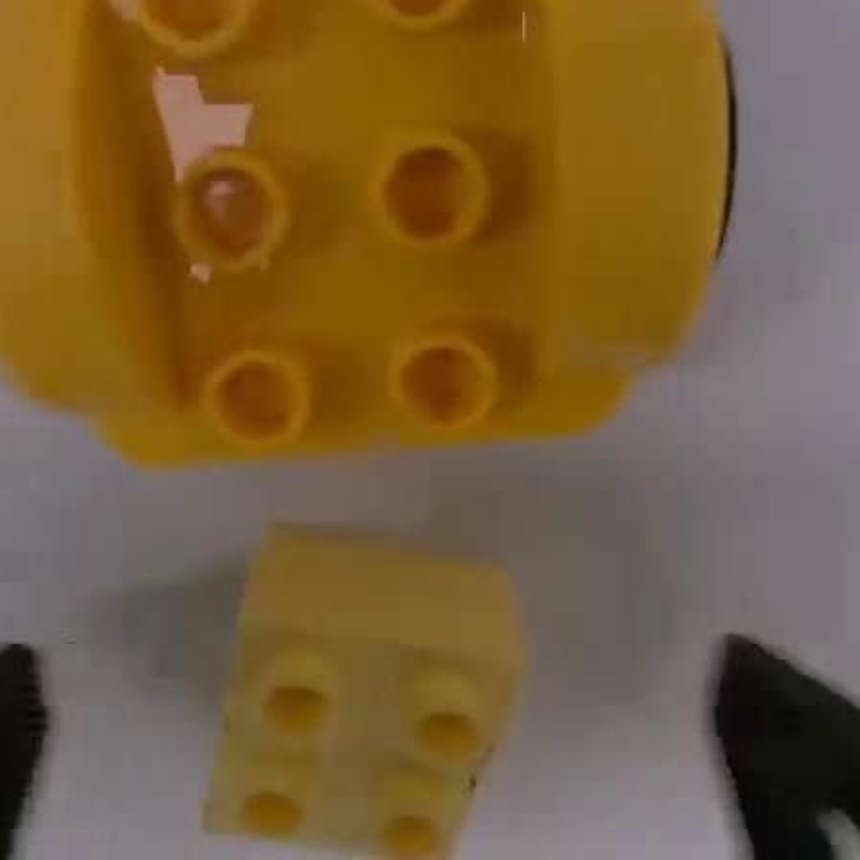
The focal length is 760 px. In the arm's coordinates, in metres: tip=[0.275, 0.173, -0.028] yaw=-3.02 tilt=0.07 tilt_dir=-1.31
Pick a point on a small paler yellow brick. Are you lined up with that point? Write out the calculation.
Small paler yellow brick: at (365, 687)
Spot straight below the gripper: (376, 683)
Error right in the image ≈ -0.001 m
Error up in the image ≈ 0.009 m
Image right, in the arm's axes = (cos(yaw), sin(yaw)) = (cos(-3.02), sin(-3.02)) = (-0.993, -0.121)
Image up, in the arm's axes = (-sin(yaw), cos(yaw)) = (0.121, -0.993)
Move = error right * image right + error up * image up = -0.001 * (-0.993, -0.121) + 0.009 * (0.121, -0.993) = (0.002, -0.009) m
Goal = tip + move = (0.275, 0.173) + (0.002, -0.009) = (0.277, 0.164) m
Length of the move = sqrt(0.002^2 + (-0.009)^2) = 0.009 m
Lined up (within 0.02 m)? 0.009 < 0.02, so yes
